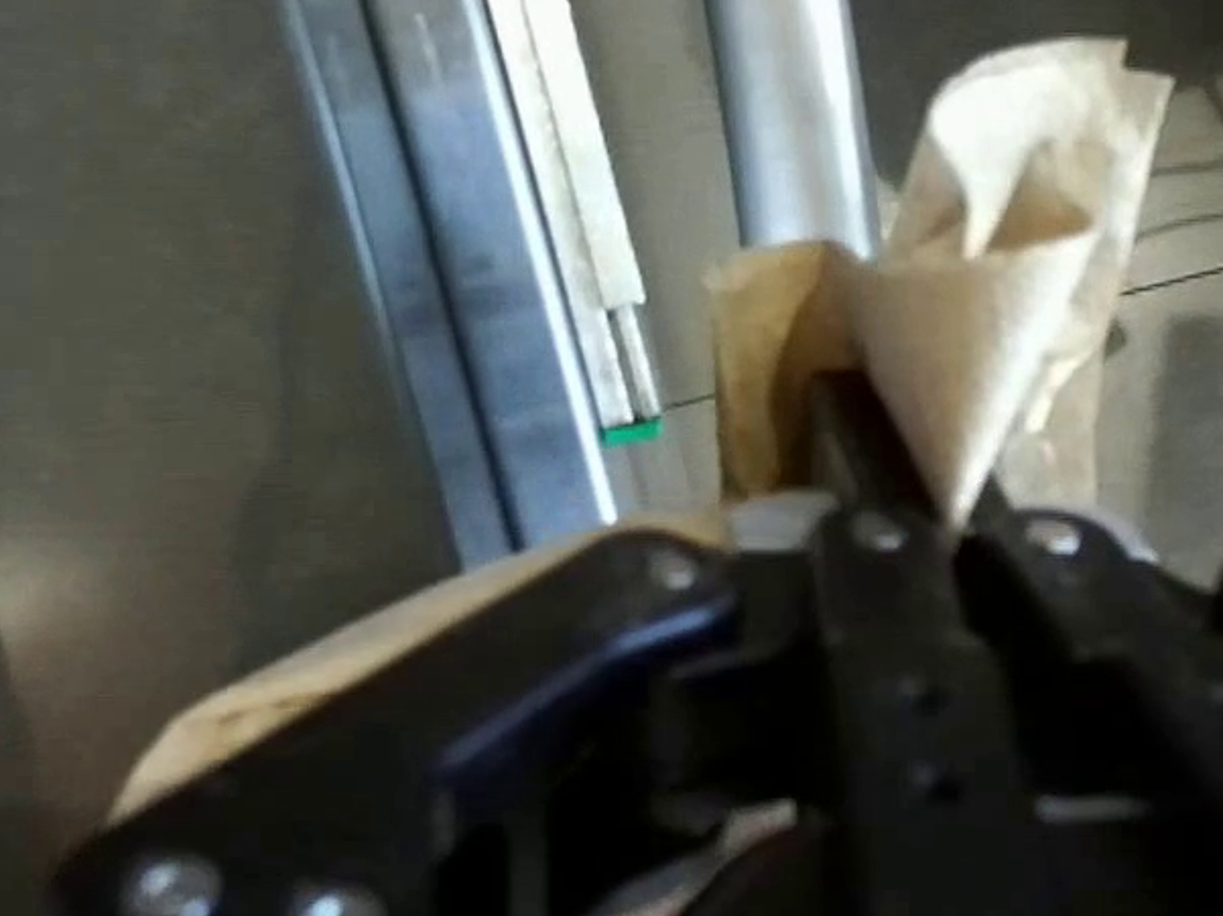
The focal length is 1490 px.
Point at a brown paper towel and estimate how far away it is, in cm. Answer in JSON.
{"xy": [974, 313], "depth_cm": 13.7}
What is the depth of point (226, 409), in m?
0.17
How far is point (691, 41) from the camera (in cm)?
102.9
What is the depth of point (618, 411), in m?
0.21
